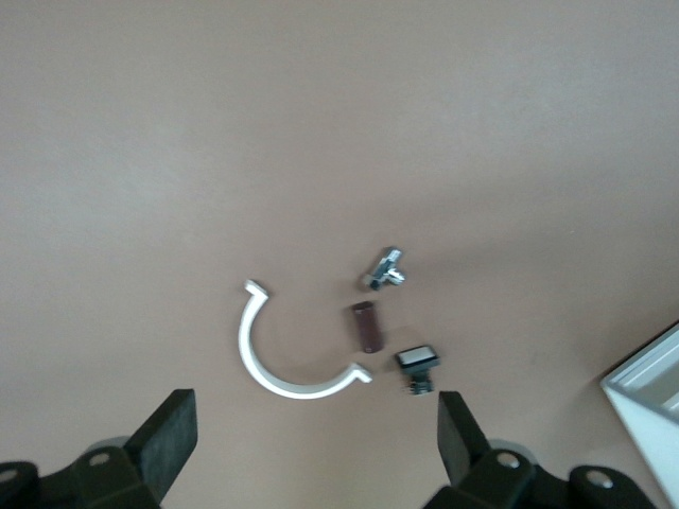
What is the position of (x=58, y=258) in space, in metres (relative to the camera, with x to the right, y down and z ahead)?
(-0.333, -0.001, 0.478)

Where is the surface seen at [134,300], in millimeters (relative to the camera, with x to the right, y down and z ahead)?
(-253, 51, 496)

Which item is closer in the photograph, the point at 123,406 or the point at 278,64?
the point at 278,64

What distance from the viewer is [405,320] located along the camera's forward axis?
1.799 feet

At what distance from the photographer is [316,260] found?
519 millimetres

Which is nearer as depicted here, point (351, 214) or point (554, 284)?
point (351, 214)

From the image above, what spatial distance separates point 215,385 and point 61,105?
37.3cm

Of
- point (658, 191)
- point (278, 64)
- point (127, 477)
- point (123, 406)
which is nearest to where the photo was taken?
point (127, 477)

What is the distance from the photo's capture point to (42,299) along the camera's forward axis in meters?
0.482

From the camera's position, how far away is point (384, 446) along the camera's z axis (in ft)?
1.883

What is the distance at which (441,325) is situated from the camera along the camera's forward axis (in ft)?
1.826

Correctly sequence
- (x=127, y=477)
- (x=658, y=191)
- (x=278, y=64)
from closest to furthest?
(x=127, y=477) → (x=278, y=64) → (x=658, y=191)

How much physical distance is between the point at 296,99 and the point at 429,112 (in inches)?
6.45

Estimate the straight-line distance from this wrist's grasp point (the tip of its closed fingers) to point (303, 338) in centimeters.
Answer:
37.3

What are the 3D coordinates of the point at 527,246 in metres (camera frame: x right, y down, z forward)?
(0.251, -0.017, 0.556)

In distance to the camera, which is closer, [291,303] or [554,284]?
[291,303]

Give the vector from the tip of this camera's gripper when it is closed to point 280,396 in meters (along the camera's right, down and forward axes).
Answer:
(-0.072, 0.118, 0.377)

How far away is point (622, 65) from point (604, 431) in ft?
1.719

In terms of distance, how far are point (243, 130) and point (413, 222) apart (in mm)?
236

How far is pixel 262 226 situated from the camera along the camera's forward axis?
0.504m

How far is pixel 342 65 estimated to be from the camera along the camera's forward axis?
486 millimetres

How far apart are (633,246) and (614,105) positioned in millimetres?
197

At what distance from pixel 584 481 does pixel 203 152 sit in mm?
478

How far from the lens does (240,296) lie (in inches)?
20.21

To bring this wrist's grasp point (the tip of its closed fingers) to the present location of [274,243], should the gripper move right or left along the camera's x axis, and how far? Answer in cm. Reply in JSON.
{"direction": "left", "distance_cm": 7.4}

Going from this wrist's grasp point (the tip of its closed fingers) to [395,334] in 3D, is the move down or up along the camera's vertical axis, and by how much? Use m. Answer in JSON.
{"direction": "down", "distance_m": 0.039}

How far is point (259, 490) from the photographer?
55.9 cm
